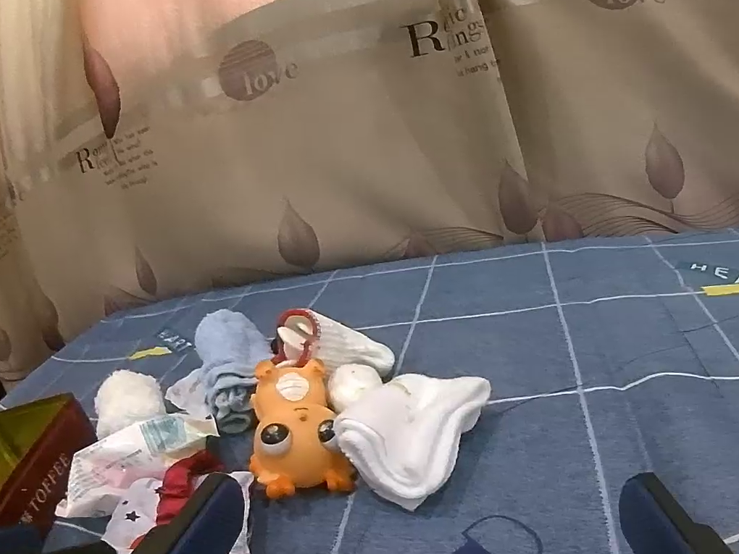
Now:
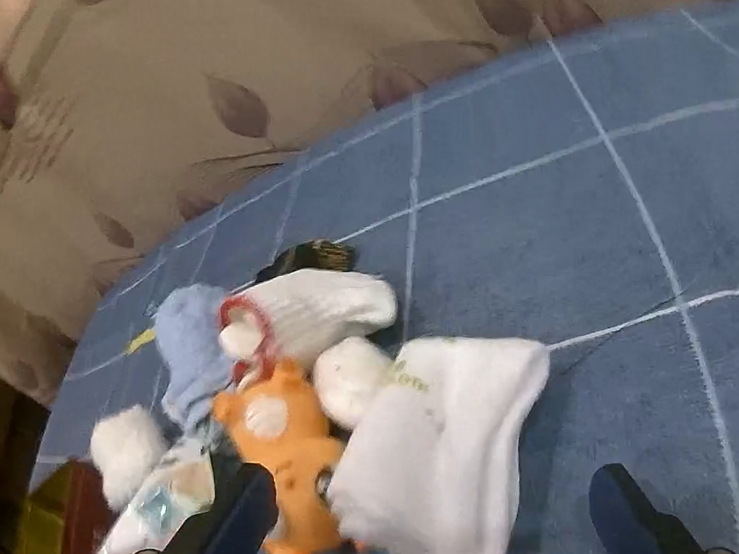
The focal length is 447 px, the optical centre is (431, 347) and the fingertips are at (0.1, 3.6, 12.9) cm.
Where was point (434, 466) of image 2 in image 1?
[404, 433]
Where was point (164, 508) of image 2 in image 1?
[166, 434]
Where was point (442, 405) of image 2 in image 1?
[416, 406]
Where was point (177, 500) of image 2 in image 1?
[185, 427]
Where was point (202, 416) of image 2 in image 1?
[228, 384]
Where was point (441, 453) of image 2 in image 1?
[409, 429]
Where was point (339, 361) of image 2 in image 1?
[355, 369]
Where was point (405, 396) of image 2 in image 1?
[396, 390]
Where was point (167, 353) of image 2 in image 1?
[207, 343]
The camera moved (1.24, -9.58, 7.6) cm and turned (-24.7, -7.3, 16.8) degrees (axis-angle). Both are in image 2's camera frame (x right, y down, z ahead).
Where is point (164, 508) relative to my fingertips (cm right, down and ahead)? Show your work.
In image 1: (166, 434)
Lens distortion: noticeable, but triangulation still works here
Corrected for the turn = (166, 434) rotated by (24.7, 7.3, -16.8) degrees = (248, 302)
Parallax in y = 302 - 508 = -206 px
Pixels from centre = 302 - 347 = -45 px
Depth = (focal length * move down - pixels from centre * move ahead) / parallax = (447 * (-9.58) - (-45) * 7.6) / (-206) = (-4282.26 - (-342)) / (-206) = -3940.26 / (-206) = 19.1 cm
Right of the camera ≈ -13.9 cm
Down from the camera ≈ 8.4 cm
From the fingertips = (right, down, depth) - fingertips = (-13.9, 8.4, 19.1) - (0.1, 3.6, 12.9) = (-14.0, 4.8, 6.2) cm
Between the fingers? no
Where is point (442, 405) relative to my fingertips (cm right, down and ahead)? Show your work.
In image 1: (416, 406)
Lens distortion: small
Corrected for the turn = (416, 406) rotated by (24.7, 7.3, -16.8) degrees = (463, 204)
Parallax in y = 204 - 405 = -201 px
Pixels from centre = 204 - 347 = -143 px
Depth = (focal length * move down - pixels from centre * move ahead) / parallax = (447 * (-9.58) - (-143) * 7.6) / (-201) = (-4282.26 - (-1086.8)) / (-201) = -3195.46 / (-201) = 15.9 cm
Right of the camera = (x - centre x) * depth / focal length = (442 - 431) * 15.9 / 447 = 0.4 cm
Down from the camera = (y - centre y) * depth / focal length = (405 - 347) * 15.9 / 447 = 2.1 cm
From the fingertips = (right, down, depth) - fingertips = (0.4, 2.1, 15.9) - (0.1, 3.6, 12.9) = (0.3, -1.5, 3.0) cm
Between the fingers? no
